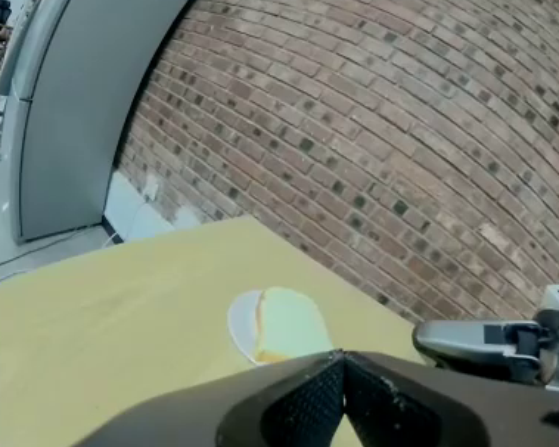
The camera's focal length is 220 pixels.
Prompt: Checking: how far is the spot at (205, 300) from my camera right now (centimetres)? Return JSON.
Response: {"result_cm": 32.2}

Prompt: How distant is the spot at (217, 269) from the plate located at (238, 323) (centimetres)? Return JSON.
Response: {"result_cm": 12.7}

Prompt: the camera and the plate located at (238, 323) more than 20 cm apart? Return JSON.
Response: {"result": true}

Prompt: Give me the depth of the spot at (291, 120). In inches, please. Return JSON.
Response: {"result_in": 30.7}

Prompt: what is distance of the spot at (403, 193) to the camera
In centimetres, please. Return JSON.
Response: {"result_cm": 63.9}

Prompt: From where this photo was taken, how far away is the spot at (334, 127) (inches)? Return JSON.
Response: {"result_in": 28.1}

